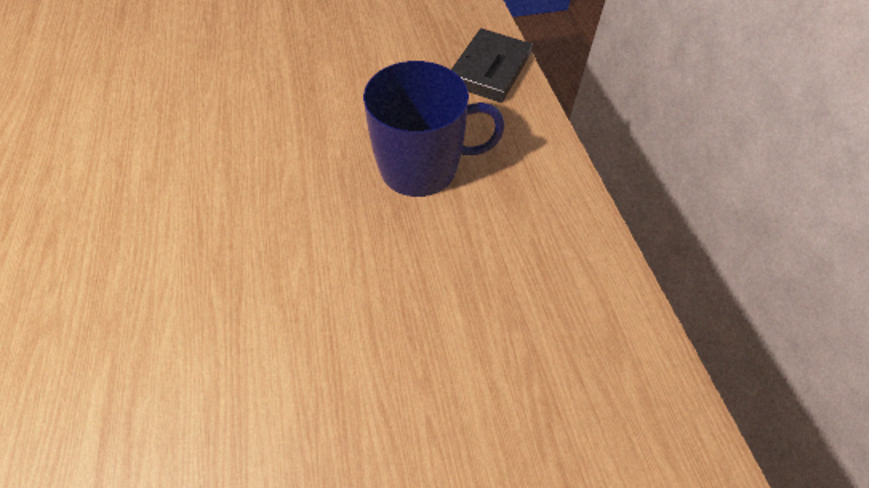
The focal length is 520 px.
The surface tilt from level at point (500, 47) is 1°.
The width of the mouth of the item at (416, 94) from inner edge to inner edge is 3.8 in.
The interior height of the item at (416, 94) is 3.9 in.
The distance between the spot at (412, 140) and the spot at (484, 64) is 9.2 in.
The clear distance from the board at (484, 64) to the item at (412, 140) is 3.6 in.
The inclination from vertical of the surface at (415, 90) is 2°.
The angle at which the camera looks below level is 58°.
